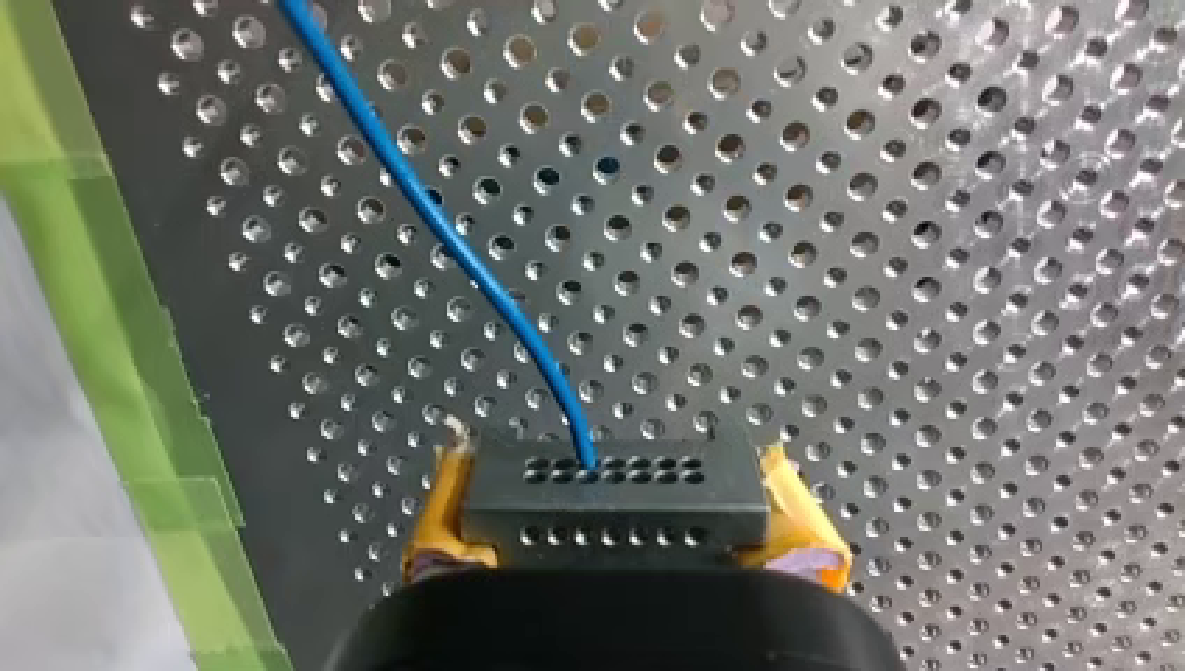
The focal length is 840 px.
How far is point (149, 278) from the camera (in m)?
0.29
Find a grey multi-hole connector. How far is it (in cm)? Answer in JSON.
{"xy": [663, 510], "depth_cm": 11.0}
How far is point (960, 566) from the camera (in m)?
0.34
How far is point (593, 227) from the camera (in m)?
0.28
